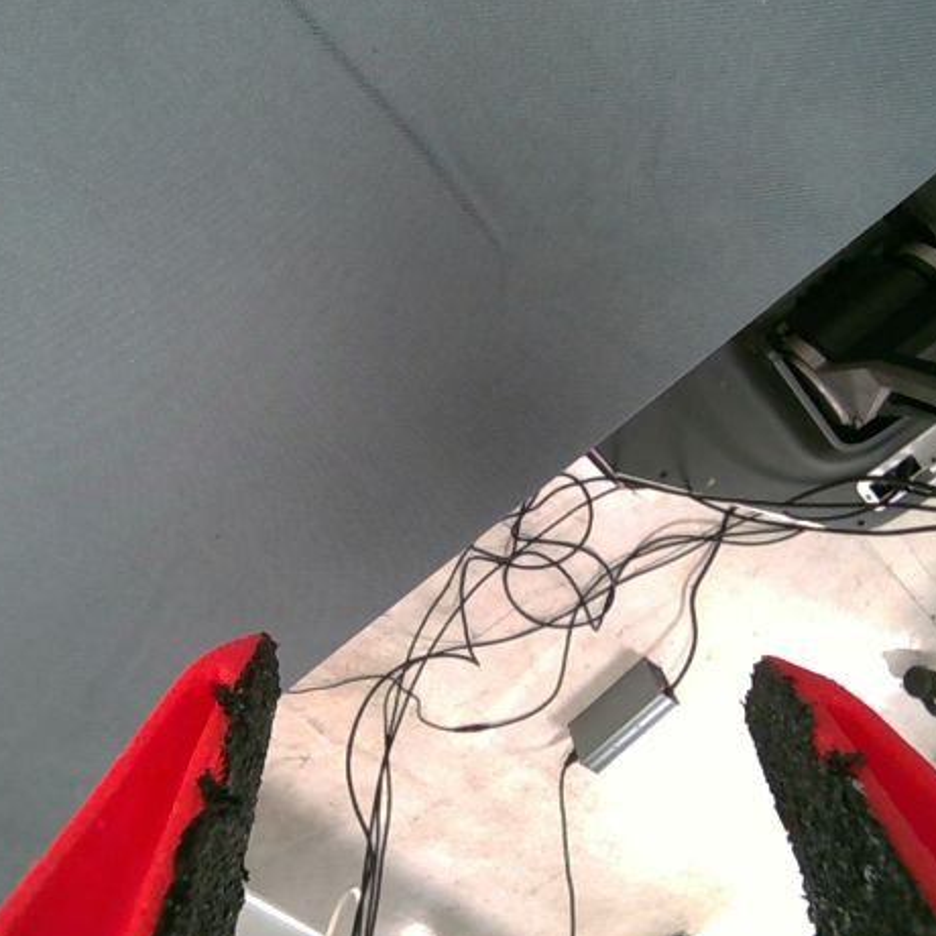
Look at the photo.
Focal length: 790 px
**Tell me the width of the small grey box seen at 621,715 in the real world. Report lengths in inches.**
about 4.1 inches

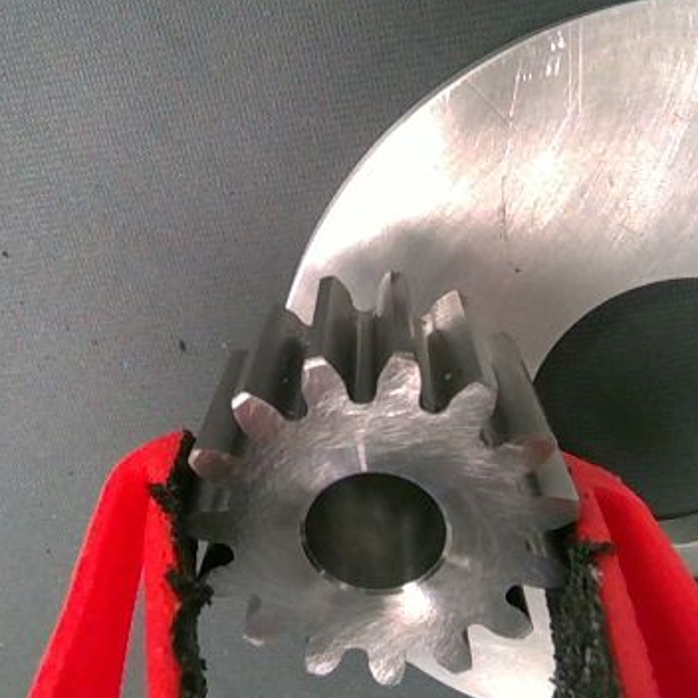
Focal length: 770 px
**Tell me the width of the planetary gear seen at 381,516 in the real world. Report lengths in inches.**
about 1.4 inches

